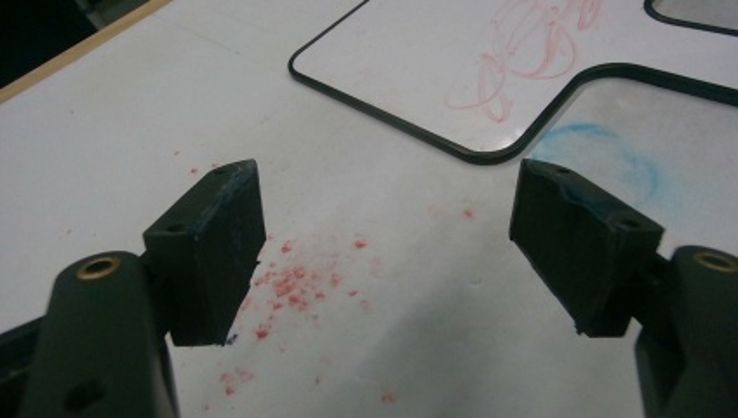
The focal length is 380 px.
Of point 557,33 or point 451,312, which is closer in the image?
point 451,312

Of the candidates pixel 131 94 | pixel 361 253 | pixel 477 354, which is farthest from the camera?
pixel 131 94

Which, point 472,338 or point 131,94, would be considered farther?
point 131,94

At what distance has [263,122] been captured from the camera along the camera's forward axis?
0.706ft

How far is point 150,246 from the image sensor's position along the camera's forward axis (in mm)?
73

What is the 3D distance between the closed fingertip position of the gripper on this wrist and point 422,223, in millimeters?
51

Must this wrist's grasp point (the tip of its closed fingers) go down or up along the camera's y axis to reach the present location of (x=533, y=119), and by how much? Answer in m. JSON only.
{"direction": "up", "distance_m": 0.036}

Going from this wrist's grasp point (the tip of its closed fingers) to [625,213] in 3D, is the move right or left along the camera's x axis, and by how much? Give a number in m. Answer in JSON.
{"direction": "right", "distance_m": 0.049}

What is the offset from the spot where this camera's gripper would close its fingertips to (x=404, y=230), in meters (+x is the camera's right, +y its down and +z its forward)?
(0.010, 0.013, 0.046)

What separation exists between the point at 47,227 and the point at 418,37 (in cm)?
23.4

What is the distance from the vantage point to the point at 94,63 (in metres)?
0.314

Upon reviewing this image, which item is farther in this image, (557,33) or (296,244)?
(557,33)

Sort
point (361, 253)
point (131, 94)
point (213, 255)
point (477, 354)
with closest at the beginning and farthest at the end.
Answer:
point (213, 255), point (477, 354), point (361, 253), point (131, 94)

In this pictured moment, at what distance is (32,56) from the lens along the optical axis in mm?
1239

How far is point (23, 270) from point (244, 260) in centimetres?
17.0

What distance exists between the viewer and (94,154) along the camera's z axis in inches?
9.26

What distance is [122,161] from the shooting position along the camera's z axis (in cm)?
22.4

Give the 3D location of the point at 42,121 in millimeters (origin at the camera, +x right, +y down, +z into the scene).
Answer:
(-239, -65, 274)

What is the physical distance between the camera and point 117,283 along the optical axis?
0.067 m

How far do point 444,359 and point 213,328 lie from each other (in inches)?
3.00

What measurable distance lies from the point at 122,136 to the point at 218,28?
12.1 centimetres

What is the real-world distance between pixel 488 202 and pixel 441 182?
0.022m

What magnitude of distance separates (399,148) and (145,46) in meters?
0.263

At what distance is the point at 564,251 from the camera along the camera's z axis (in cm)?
8.8

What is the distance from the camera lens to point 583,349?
0.116 meters

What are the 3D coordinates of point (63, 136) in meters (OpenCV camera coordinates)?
(-0.208, -0.050, 0.255)

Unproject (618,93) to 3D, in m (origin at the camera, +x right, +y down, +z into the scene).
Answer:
(0.113, -0.053, 0.170)
